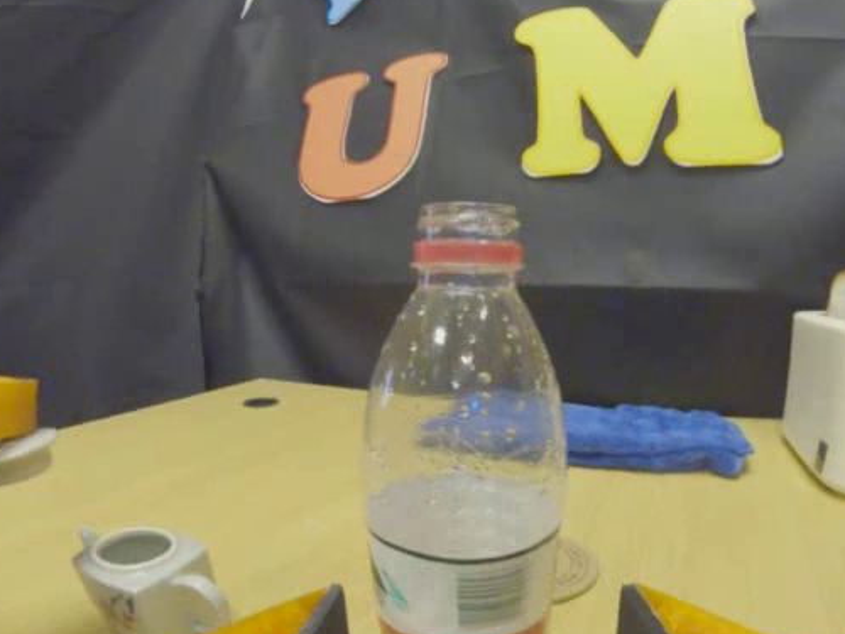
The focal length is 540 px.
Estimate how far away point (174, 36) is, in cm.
100.6
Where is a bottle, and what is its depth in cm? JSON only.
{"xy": [462, 455], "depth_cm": 13.6}
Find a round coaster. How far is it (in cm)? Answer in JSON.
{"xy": [575, 560], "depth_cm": 33.6}
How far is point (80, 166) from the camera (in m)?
0.90
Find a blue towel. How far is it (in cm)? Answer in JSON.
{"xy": [634, 438], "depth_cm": 53.9}
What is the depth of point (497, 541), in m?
0.14
